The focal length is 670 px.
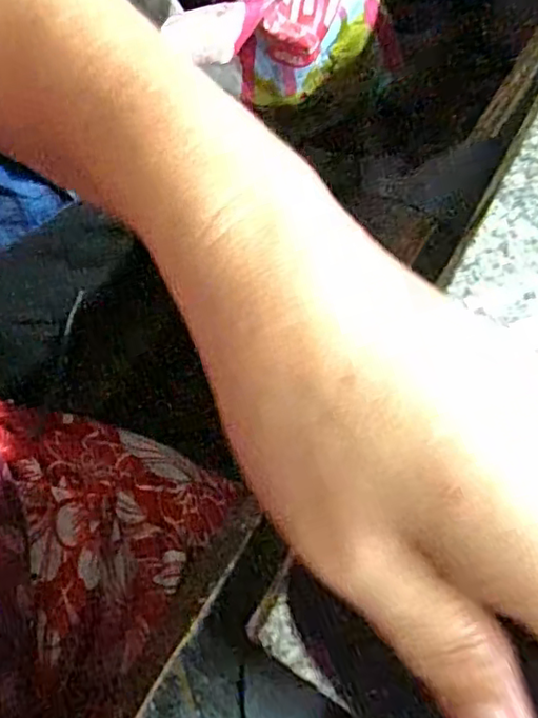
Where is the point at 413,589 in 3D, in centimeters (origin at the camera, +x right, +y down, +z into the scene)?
(2.6, 4.3, 14.2)

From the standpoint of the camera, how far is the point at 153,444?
0.52 metres

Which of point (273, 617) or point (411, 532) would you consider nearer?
point (411, 532)

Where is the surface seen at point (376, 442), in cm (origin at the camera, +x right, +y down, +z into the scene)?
(1.9, 1.4, 13.0)

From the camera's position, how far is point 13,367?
474 millimetres

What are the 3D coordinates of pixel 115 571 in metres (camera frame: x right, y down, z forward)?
(-0.097, 0.128, 0.428)

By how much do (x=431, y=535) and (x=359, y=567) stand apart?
0.02 metres

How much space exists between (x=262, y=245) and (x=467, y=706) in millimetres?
101

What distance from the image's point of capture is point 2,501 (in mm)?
368

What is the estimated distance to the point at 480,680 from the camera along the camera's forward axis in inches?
5.94

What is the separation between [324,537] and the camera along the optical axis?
140 millimetres

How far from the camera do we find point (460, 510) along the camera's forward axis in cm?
12.7

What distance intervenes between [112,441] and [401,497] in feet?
1.26

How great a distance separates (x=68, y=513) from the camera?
38.5 cm

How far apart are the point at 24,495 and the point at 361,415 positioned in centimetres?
31.4

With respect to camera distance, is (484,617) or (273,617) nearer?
(484,617)

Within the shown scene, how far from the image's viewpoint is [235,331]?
139 millimetres

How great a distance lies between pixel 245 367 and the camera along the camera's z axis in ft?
0.45

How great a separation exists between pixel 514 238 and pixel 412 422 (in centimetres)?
19.2

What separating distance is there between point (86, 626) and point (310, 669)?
0.21 m
